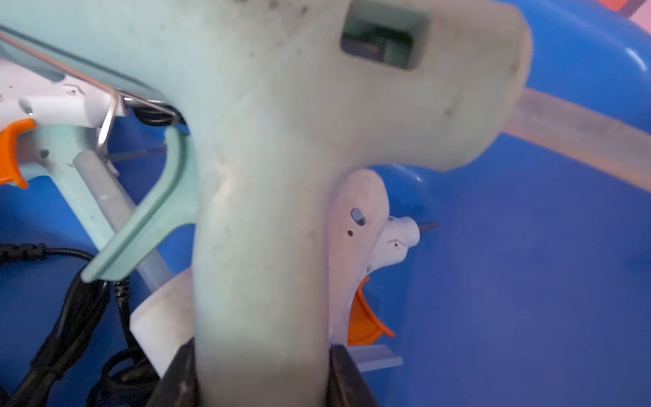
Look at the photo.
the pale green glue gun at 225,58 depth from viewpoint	5.9 centimetres.
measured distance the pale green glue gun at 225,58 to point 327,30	2.1 centimetres.
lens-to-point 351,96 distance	6.5 centimetres.
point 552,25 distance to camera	16.2 centimetres.
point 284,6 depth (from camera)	5.8 centimetres.
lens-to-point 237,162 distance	6.3 centimetres.
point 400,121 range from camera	6.9 centimetres.
